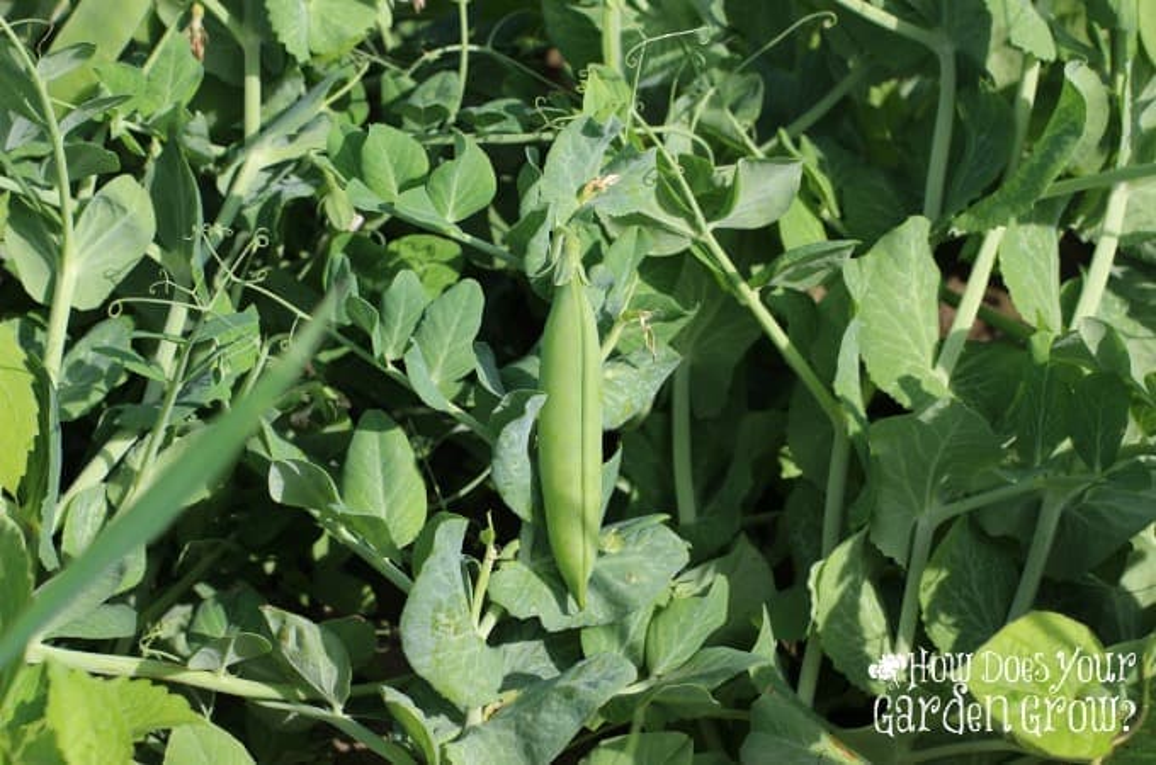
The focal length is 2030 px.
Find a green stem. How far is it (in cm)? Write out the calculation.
Location: (750, 291)
Opposite edges: (638, 114), (842, 427)
Size in pixels = sqrt((842 - 638)^2 + (427 - 114)^2) = 374 px
Physical size ≈ 9.2 cm
Distance from the camera = focal length * physical size / size in pixels = 2030 * 9.2 / 374 = 49.9 cm
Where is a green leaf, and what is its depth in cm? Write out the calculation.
Location: (609, 580)
Opposite edges: (495, 602), (685, 551)
Size in pixels = sqrt((685 - 495)^2 + (602 - 551)^2) = 197 px
Physical size ≈ 4.5 cm
Distance from the camera = focal length * physical size / size in pixels = 2030 * 4.5 / 197 = 46.4 cm
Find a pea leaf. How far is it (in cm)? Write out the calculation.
Location: (447, 626)
Opposite edges: (437, 526), (463, 708)
Size in pixels = sqrt((463 - 437)^2 + (708 - 526)^2) = 184 px
Physical size ≈ 4.0 cm
Distance from the camera = focal length * physical size / size in pixels = 2030 * 4.0 / 184 = 44.1 cm
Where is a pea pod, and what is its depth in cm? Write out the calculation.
Location: (572, 432)
Opposite edges: (568, 238), (582, 606)
Size in pixels = sqrt((582 - 568)^2 + (606 - 238)^2) = 368 px
Physical size ≈ 8.2 cm
Distance from the camera = focal length * physical size / size in pixels = 2030 * 8.2 / 368 = 45.2 cm
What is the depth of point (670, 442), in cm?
53.1
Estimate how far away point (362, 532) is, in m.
0.456
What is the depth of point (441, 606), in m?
0.444
